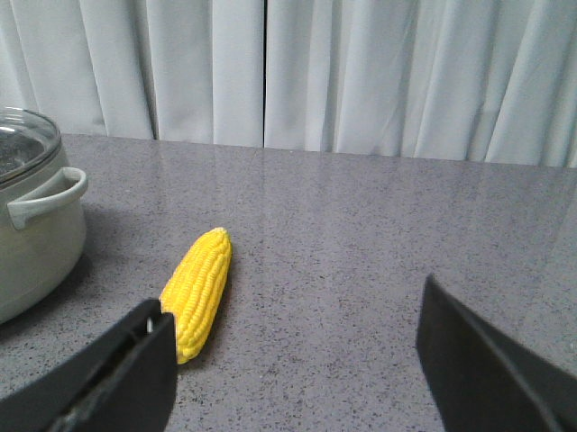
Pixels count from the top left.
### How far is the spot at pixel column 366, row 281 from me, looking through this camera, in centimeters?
47 centimeters

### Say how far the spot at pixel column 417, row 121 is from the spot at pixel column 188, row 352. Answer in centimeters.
56 centimeters

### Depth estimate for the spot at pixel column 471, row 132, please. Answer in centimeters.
75 centimeters

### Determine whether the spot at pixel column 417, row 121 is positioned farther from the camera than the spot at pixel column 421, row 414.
Yes

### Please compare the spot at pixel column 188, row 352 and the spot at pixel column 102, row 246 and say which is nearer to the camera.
The spot at pixel column 188, row 352

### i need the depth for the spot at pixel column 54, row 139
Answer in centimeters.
42 centimeters

